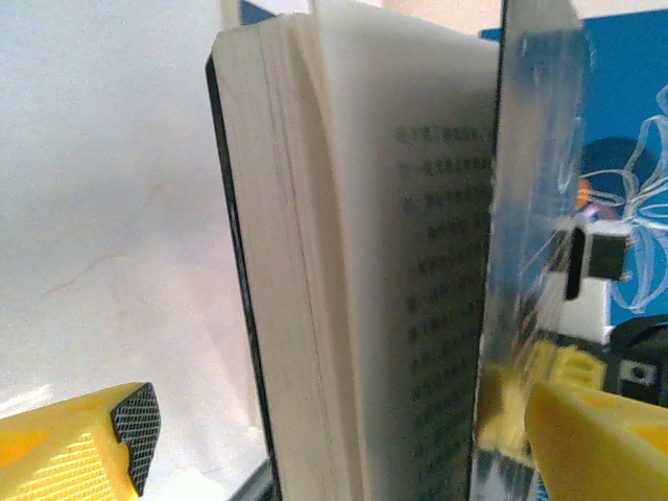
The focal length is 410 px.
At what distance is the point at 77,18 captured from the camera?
194 millimetres

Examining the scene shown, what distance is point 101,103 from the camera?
20.9cm

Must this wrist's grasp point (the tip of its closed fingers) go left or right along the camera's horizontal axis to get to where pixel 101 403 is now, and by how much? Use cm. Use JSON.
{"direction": "left", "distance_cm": 4.8}

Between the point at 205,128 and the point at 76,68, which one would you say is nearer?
the point at 76,68

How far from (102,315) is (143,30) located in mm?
159

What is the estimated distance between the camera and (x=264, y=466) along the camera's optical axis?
384 millimetres

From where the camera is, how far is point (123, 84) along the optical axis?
21.9 centimetres

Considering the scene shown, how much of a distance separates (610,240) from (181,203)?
24.6cm

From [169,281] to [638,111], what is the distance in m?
0.608

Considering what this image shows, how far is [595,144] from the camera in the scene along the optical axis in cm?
56.0

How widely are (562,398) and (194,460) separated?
291 mm

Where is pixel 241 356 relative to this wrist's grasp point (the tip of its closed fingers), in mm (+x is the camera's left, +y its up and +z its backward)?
(79, -54, -247)

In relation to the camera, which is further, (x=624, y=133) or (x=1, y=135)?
(x=624, y=133)

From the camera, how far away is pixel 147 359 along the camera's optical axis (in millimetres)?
251

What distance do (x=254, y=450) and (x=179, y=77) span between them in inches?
12.31

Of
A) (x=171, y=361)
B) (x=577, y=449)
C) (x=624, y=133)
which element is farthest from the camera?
(x=624, y=133)

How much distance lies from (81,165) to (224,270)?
131mm

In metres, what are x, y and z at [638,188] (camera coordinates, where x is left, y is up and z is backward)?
(-0.411, 0.083, -0.549)

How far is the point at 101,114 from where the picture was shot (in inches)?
8.25

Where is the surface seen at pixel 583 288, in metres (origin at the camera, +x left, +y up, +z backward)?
(-0.131, -0.020, -0.213)

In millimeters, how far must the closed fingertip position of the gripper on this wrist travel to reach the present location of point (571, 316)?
174

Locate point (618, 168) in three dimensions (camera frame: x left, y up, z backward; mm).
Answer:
(-387, 111, -554)

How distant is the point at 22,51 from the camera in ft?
0.571

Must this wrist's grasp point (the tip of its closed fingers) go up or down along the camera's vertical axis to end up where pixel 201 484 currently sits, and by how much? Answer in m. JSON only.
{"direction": "down", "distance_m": 0.143}

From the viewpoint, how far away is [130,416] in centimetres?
8.4

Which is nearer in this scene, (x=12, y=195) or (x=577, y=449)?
(x=577, y=449)

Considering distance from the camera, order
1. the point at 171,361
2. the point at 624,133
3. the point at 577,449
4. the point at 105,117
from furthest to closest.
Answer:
1. the point at 624,133
2. the point at 171,361
3. the point at 105,117
4. the point at 577,449
